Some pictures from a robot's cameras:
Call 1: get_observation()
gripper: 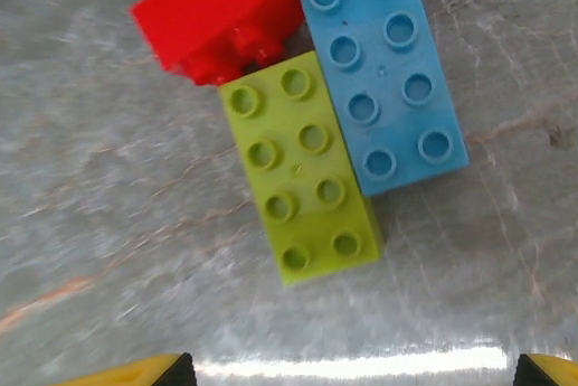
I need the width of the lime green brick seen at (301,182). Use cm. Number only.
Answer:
3.1
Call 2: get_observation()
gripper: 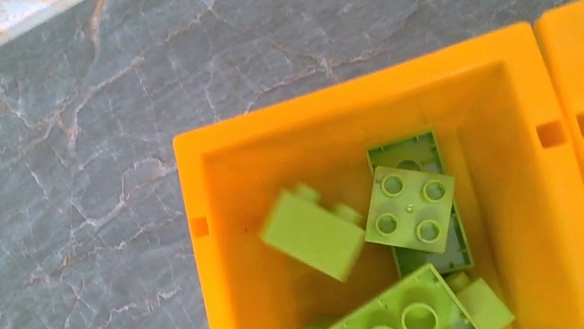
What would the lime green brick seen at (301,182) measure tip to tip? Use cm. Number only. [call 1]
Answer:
6.2
